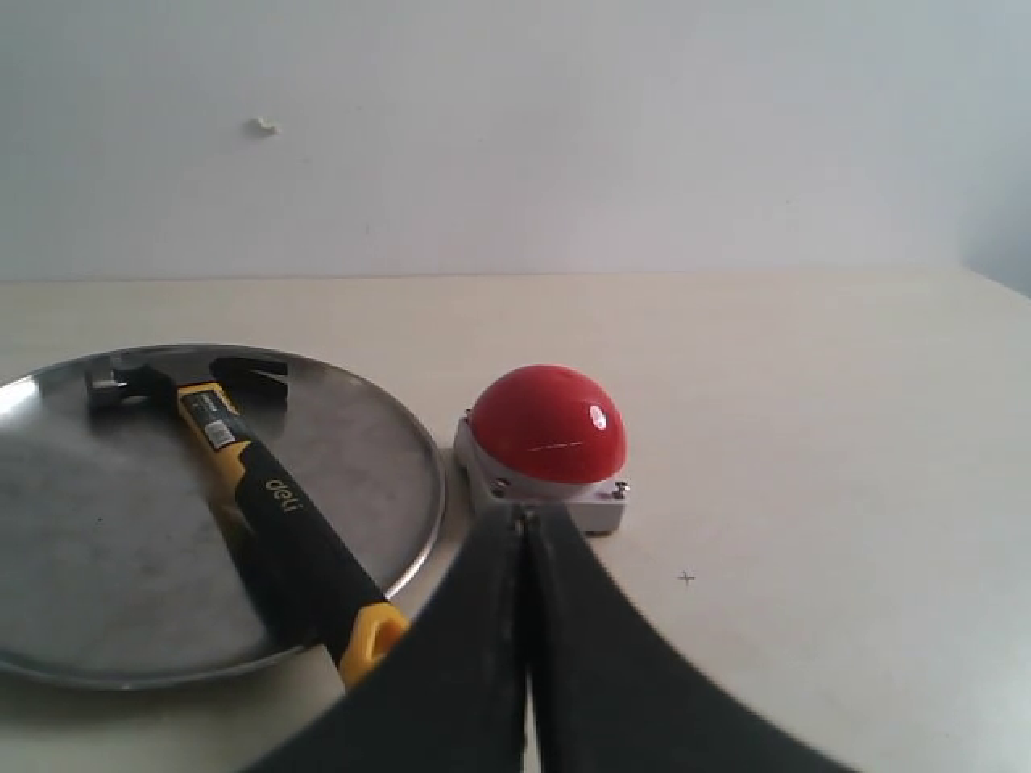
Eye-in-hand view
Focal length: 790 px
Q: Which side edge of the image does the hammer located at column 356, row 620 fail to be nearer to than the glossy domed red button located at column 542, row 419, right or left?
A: Right.
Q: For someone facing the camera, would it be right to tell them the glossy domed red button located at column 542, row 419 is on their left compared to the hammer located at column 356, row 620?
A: Yes.
